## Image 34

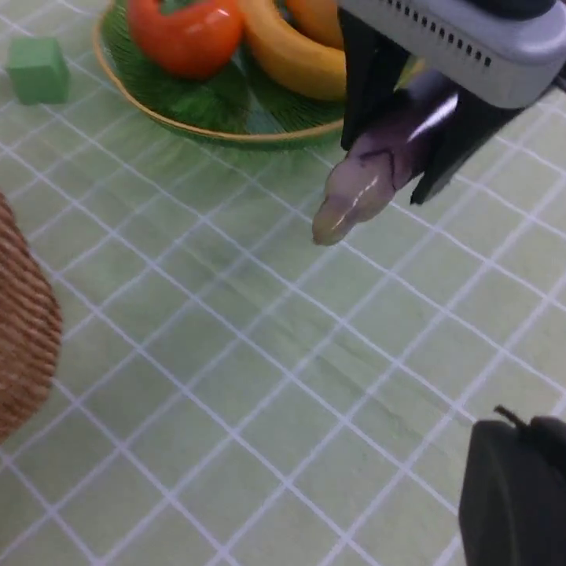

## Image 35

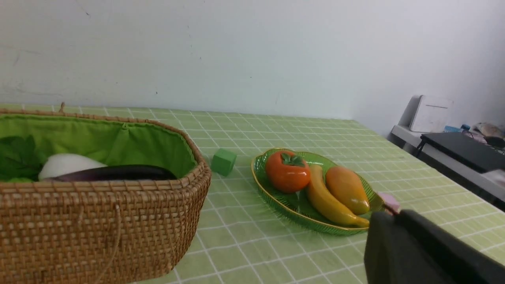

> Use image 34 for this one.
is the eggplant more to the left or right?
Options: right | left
right
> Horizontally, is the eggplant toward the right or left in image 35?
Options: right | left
left
